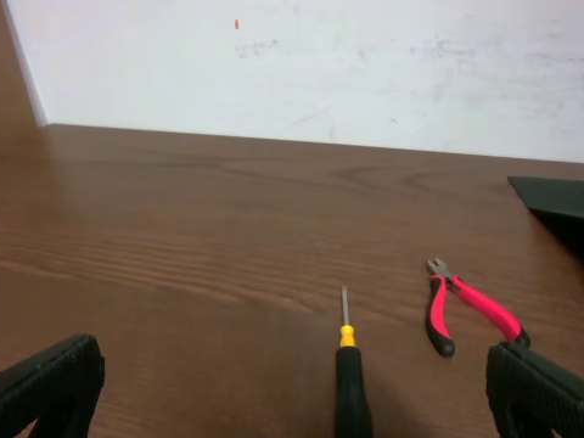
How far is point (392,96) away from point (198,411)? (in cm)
47.6 cm

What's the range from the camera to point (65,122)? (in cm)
71.3 cm

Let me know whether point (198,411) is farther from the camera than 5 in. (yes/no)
yes

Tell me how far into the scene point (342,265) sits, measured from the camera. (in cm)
38.0 cm

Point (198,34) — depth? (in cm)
58.0 cm

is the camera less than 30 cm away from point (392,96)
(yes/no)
no

